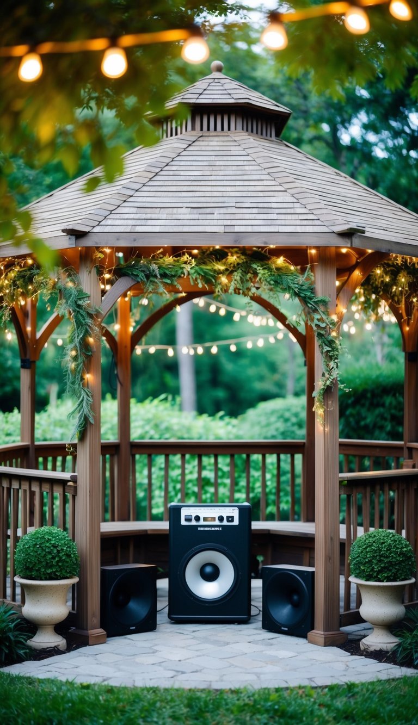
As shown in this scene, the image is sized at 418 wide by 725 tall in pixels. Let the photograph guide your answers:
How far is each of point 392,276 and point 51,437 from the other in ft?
17.5

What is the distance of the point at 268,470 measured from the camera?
1094 cm

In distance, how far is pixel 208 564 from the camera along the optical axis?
20.4 ft

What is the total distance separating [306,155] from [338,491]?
10.8ft

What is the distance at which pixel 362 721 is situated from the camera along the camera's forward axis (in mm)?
4129

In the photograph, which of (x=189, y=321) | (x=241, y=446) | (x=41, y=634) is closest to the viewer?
(x=41, y=634)

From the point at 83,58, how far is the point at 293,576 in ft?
12.9

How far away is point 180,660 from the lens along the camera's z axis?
5258 millimetres

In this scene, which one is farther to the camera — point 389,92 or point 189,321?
point 189,321

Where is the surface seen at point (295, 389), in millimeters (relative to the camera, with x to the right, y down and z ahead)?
(2058, 649, 19359)

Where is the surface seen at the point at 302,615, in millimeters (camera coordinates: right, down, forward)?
(676, 1822, 5844)

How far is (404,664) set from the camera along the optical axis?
5.23 metres

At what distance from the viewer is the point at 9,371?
15.2 metres

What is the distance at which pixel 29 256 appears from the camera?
6.29 m

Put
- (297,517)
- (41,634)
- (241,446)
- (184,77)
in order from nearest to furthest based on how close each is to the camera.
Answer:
(184,77)
(41,634)
(241,446)
(297,517)

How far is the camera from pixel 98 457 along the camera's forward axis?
5.83m

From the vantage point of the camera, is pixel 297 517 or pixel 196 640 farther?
pixel 297 517

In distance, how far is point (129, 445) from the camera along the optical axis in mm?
8109

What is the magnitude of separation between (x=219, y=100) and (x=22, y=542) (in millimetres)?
4077

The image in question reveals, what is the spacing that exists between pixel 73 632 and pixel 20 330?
2790mm

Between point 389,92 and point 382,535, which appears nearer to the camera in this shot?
point 382,535

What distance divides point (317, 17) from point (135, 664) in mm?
3898

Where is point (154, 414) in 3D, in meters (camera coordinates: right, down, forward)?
(-0.73, 0.69, 10.89)
